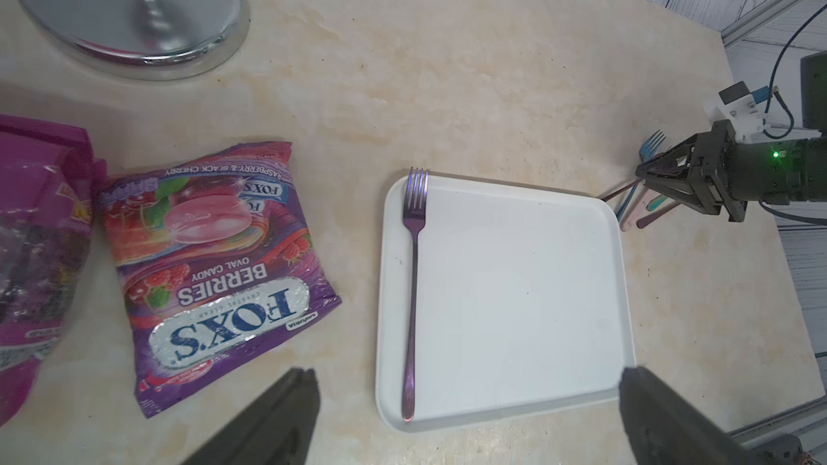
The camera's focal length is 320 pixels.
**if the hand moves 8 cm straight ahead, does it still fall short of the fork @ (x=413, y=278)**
yes

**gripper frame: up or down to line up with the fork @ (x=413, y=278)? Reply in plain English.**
To aim directly at the fork @ (x=413, y=278), the end effector must shift, in its own frame, down.

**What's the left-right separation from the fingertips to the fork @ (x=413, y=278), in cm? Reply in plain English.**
The side offset from the fingertips to the fork @ (x=413, y=278) works out to 4.1 cm to the left.

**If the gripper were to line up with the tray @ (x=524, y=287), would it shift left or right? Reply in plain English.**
With respect to the fingers, the tray @ (x=524, y=287) is located on the right.

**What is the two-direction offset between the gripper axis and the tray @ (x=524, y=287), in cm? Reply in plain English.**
To line the gripper up with the tray @ (x=524, y=287) in its own frame, it should move 7.5 cm to the right and 16.0 cm down.

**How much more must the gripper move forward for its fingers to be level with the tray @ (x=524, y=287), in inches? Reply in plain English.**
Projected onto the approach axis, the distance from the fingertips to the tray @ (x=524, y=287) comes to 8.3 in.

